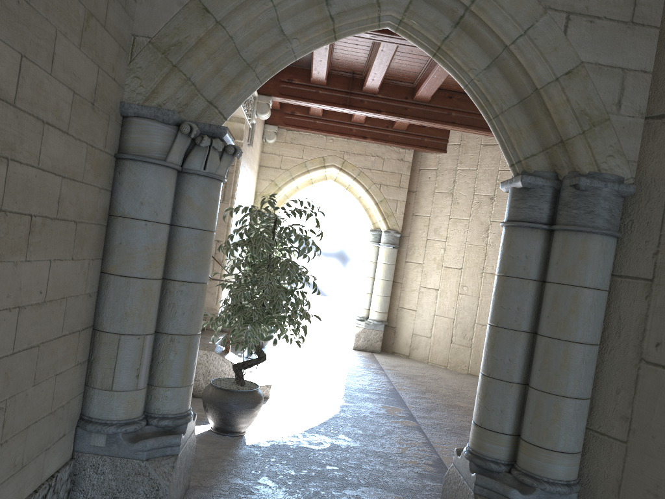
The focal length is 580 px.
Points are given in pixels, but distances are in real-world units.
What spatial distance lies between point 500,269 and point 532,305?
218 mm

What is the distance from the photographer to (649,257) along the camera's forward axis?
238 centimetres

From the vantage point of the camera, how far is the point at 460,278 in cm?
776

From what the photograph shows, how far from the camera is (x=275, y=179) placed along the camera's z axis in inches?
318

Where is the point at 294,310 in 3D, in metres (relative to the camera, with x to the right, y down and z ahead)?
(-0.25, 0.22, 3.78)

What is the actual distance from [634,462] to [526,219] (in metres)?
1.09

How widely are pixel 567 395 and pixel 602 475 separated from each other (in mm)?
397

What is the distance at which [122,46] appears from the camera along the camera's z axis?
220 cm

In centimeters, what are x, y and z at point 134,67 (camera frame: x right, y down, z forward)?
(-79, -83, 229)

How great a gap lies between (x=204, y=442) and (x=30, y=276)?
2.11m

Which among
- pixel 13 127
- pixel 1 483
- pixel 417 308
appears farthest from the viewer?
pixel 417 308

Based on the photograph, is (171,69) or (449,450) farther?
(449,450)

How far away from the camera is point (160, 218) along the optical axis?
2341 millimetres

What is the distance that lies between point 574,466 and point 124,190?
85.6 inches

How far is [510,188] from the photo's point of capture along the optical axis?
2653 millimetres

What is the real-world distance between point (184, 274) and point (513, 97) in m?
1.63

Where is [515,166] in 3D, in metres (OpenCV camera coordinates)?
(0.83, -0.50, 2.60)

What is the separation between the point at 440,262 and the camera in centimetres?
798

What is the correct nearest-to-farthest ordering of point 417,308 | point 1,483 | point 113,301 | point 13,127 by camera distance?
point 13,127, point 1,483, point 113,301, point 417,308

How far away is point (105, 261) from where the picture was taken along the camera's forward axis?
2305mm

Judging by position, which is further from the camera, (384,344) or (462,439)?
(384,344)

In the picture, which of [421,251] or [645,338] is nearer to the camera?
[645,338]

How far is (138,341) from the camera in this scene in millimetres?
2341
